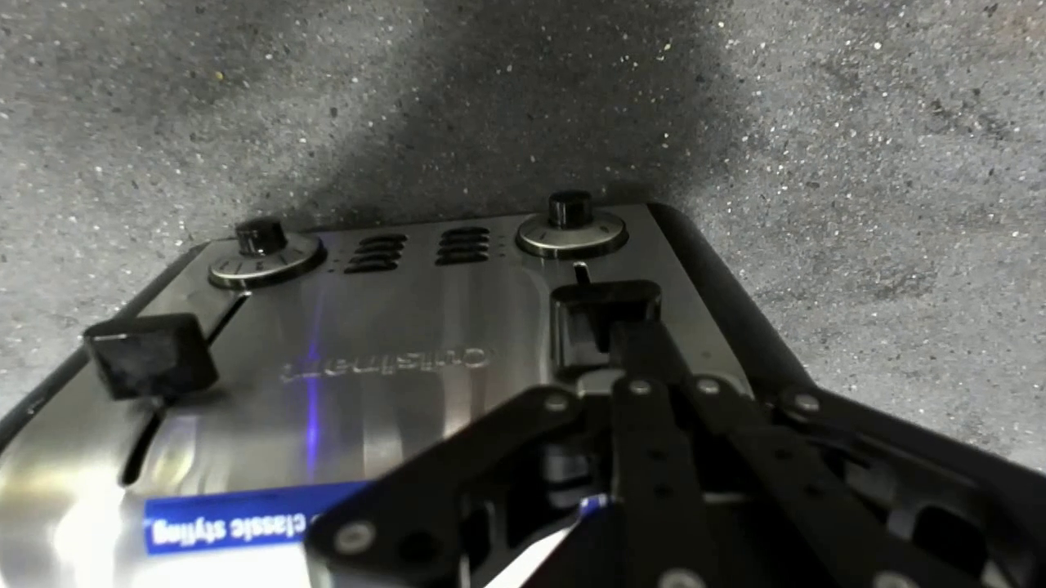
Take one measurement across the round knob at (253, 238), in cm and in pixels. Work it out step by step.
True span ≈ 1.9 cm
Edges: (238, 242), (283, 231)
Apparent span = sqrt((283 - 238)^2 + (242 - 231)^2) = 46 px
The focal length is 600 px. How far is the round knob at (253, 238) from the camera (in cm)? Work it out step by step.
Distance from the camera = focal length * true span / apparent span = 600 * 1.9 / 46 = 24.8 cm
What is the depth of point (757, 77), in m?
0.287
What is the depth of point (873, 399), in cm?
39.4
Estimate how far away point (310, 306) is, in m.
0.231
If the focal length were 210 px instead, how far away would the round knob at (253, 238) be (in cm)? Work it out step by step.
Distance from the camera = focal length * true span / apparent span = 210 * 1.9 / 46 = 8.7 cm
